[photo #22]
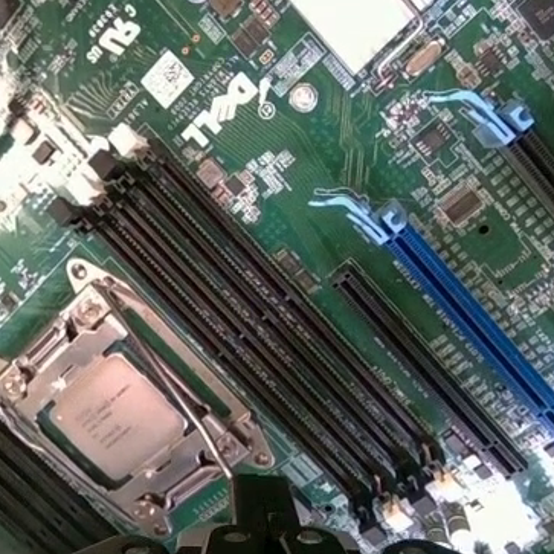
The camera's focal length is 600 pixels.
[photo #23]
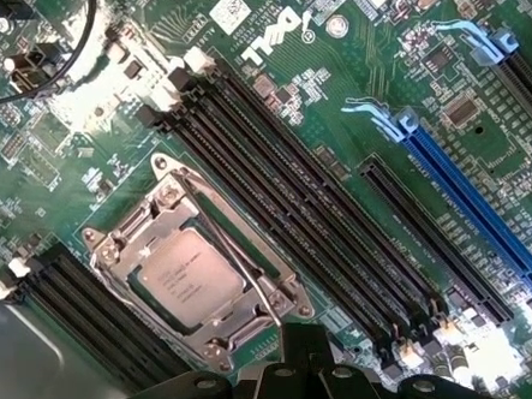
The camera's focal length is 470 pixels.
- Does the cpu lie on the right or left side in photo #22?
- Left.
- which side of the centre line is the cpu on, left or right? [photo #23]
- Left.
